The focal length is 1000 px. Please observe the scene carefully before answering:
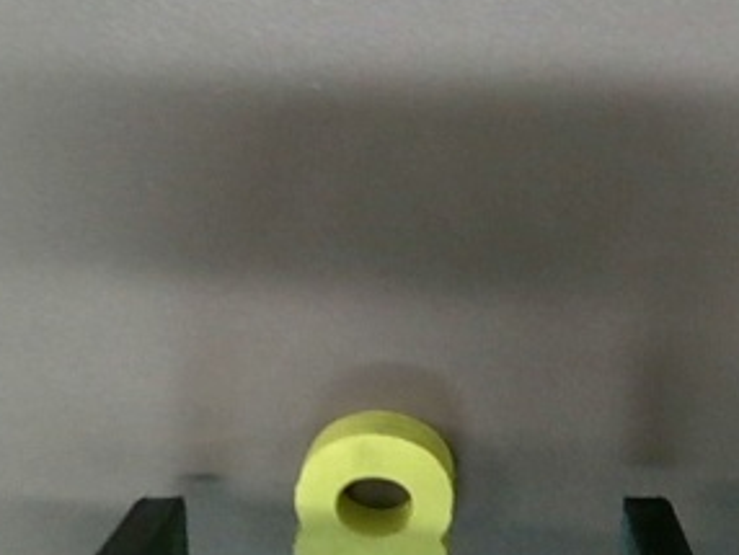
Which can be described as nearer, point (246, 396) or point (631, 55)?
point (631, 55)

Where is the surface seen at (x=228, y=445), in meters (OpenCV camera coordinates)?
(-0.022, 0.026, 0.165)

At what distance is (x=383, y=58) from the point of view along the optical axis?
0.142 metres

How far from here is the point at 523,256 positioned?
0.151 metres

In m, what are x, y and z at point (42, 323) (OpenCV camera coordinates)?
(-0.050, 0.007, 0.161)

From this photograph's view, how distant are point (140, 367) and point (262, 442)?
22mm

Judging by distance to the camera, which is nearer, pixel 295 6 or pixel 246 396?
pixel 295 6

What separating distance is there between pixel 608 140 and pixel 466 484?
6.0cm

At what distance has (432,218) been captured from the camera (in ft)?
0.493

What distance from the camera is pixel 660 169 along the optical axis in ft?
0.475

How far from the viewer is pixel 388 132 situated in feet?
0.480

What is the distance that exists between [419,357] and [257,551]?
4.3cm

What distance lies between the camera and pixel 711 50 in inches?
5.44

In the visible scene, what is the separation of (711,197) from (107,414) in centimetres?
10.0

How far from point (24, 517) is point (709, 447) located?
11.1 cm

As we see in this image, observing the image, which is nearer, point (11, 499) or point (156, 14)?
point (156, 14)

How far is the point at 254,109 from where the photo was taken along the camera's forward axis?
147 mm

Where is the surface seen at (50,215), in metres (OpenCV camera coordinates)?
(-0.047, -0.010, 0.155)

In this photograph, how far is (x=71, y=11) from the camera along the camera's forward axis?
14.4 cm

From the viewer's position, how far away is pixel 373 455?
155mm
